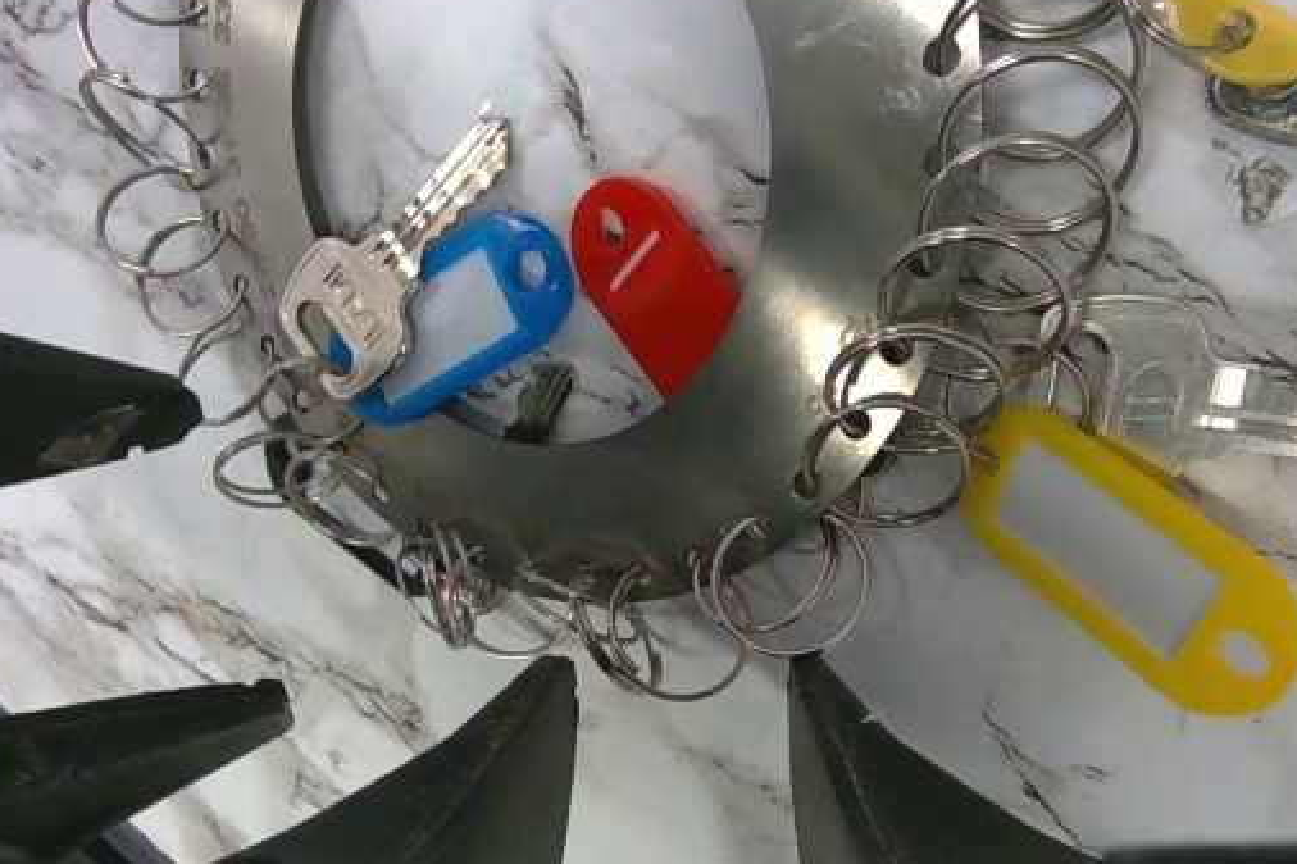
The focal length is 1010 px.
From the camera's view, to catch the red tag at (665, 293) before it topples sideways into the silver key at (362, 283), put the support on its left or right side? Format: JSON -> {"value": "left"}
Moving the center of a region of interest from the red tag at (665, 293) over to the silver key at (362, 283), is the horizontal move to the right or left? Format: JSON -> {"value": "left"}
Cropping away the upper part of the picture bit by bit, which of the yellow tag at (1188, 603) or the silver key at (362, 283) is the last to remain? Format: JSON -> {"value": "the yellow tag"}
Sweeping a sheet leftward across the whole view, which ends up covered last: the yellow tag at (1188, 603) or the blue tag at (498, 283)? Format: JSON -> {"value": "the blue tag"}
